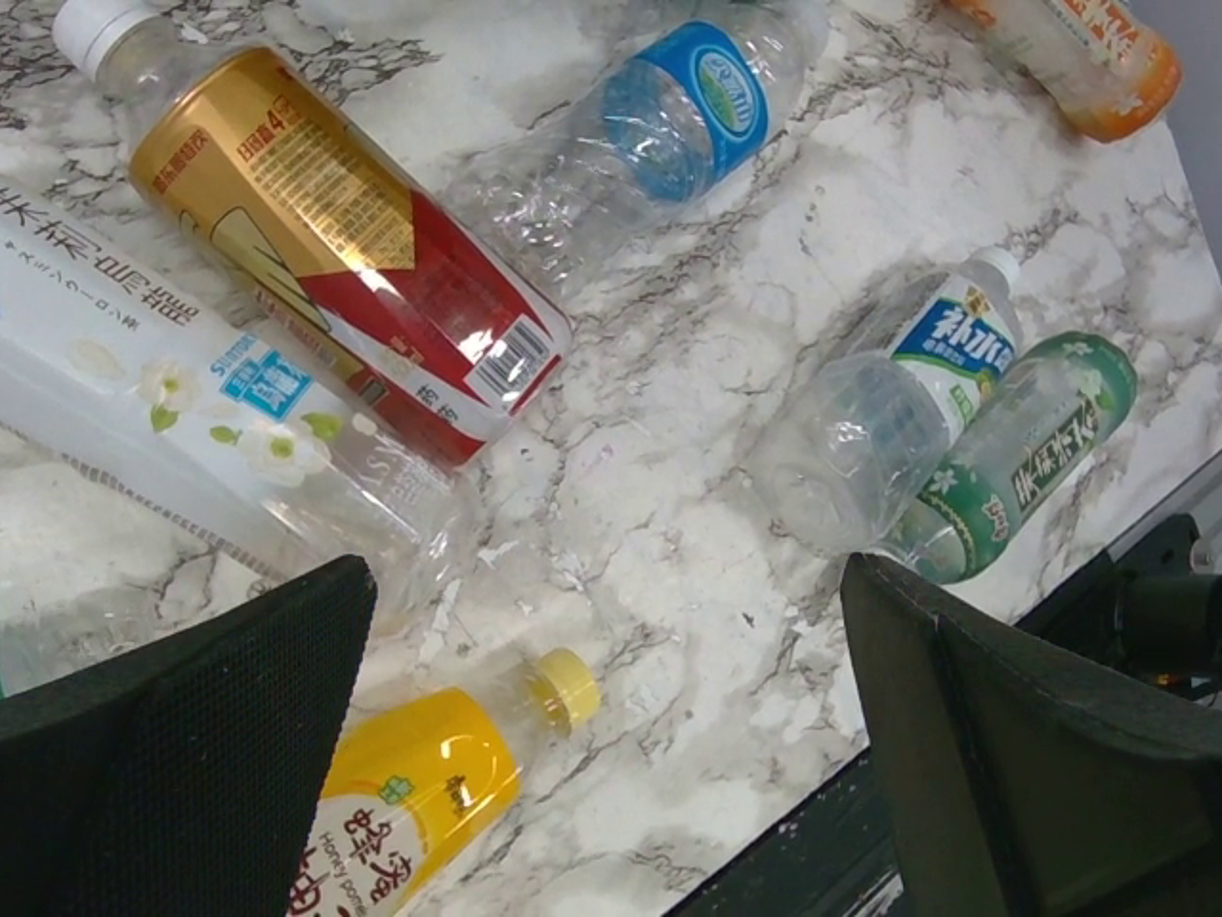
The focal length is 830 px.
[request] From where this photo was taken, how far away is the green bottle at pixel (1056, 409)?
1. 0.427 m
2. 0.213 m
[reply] 1
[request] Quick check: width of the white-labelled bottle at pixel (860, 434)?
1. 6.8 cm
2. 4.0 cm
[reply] 1
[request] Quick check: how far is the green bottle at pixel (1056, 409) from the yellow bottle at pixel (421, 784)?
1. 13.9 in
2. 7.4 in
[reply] 1
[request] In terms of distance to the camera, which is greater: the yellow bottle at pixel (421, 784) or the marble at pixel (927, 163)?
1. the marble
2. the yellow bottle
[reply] 1
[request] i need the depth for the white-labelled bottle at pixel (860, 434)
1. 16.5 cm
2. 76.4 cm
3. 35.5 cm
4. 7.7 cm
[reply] 3
